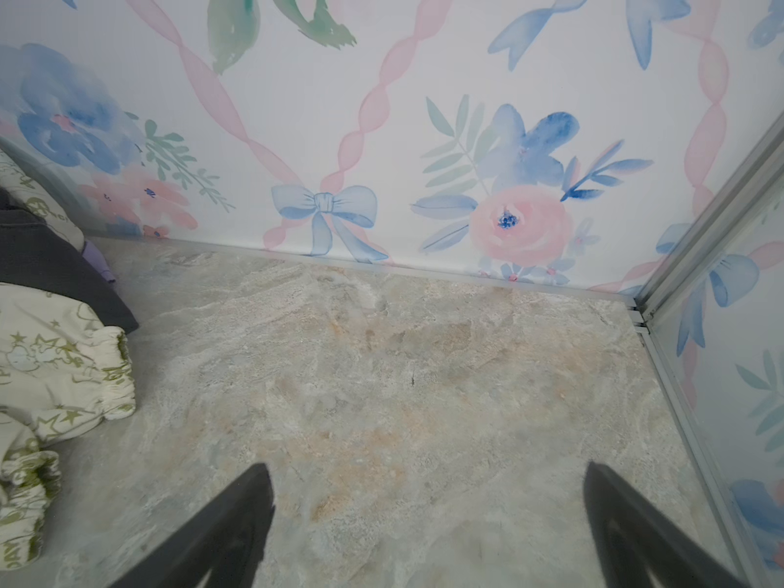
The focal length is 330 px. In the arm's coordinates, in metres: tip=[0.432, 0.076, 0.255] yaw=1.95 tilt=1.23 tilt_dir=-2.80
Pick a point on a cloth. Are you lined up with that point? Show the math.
Cloth: at (57, 362)
Where the gripper would land if lowered straight down: (394, 578)
Gap right in the picture: about -0.322 m
Gap up in the picture: about 0.140 m
Picture right, in the arm's axes = (cos(yaw), sin(yaw)) = (cos(1.95), sin(1.95)) = (-0.370, 0.929)
Picture up, in the arm's axes = (-sin(yaw), cos(yaw)) = (-0.929, -0.370)
Move = gap right * picture right + gap up * picture up = -0.322 * (-0.370, 0.929) + 0.140 * (-0.929, -0.370) = (-0.011, -0.351) m
New position = tip + move = (0.432, 0.076) + (-0.011, -0.351) = (0.421, -0.275) m
Length of the move = sqrt((-0.011)^2 + (-0.351)^2) = 0.351 m
Lined up (within 0.02 m)? 0.351 >= 0.02, so no
